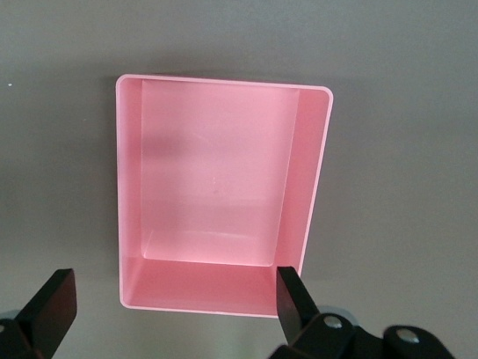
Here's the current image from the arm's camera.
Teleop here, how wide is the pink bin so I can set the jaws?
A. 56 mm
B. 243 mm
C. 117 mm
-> B.
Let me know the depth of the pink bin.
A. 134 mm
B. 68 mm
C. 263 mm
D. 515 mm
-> D.
